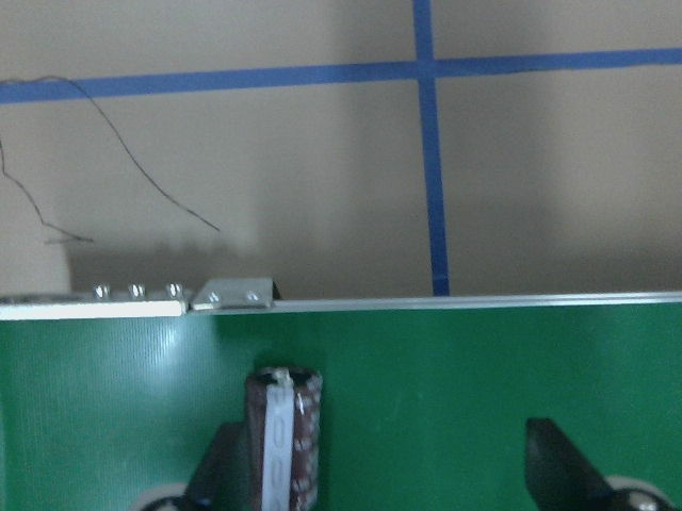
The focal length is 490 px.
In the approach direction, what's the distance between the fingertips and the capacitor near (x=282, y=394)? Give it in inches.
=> Ignoring sideways offset, the capacitor near (x=282, y=394) is ahead of the fingertips along the tool axis by 1.8 inches.
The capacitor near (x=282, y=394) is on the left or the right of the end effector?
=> The lateral correction needed for the capacitor near (x=282, y=394) is to the left.
